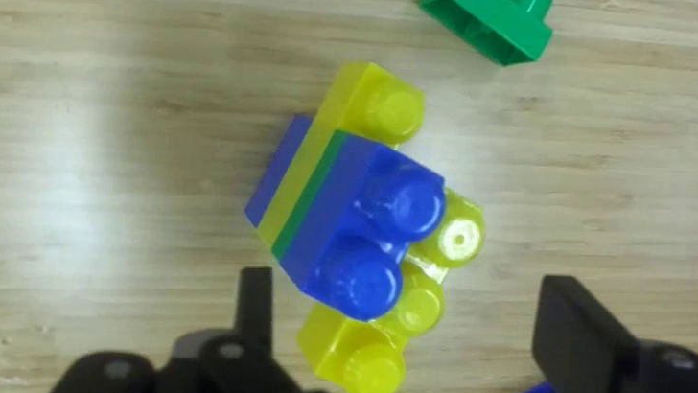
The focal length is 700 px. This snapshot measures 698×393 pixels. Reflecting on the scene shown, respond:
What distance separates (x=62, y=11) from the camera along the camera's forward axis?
1.085ft

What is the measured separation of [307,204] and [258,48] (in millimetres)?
106

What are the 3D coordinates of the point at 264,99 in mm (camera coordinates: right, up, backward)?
(-45, 51, -368)

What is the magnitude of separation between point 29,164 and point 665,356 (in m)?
0.305

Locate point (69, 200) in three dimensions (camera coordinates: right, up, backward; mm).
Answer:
(-143, -2, -350)

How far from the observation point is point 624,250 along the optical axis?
0.455 meters

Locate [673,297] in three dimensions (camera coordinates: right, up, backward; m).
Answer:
(0.209, -0.066, -0.474)

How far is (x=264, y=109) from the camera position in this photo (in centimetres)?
37.0

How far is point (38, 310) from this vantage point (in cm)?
35.7

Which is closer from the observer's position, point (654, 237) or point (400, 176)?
point (400, 176)

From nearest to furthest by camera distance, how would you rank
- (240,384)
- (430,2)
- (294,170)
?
(240,384)
(294,170)
(430,2)

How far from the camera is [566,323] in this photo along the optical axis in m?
0.156

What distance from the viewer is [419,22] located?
384 millimetres

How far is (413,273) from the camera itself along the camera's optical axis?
0.910ft

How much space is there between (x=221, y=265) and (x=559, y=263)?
20.8 cm

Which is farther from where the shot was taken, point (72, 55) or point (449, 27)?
point (449, 27)

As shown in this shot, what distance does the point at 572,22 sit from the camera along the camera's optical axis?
1.346ft

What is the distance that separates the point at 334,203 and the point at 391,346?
0.211 feet

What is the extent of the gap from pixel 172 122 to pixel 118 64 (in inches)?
1.51

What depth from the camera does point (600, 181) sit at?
439 mm

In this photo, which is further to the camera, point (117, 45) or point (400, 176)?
point (117, 45)

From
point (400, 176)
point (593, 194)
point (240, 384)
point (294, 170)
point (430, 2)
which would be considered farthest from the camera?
point (593, 194)

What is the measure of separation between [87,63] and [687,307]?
0.400 m
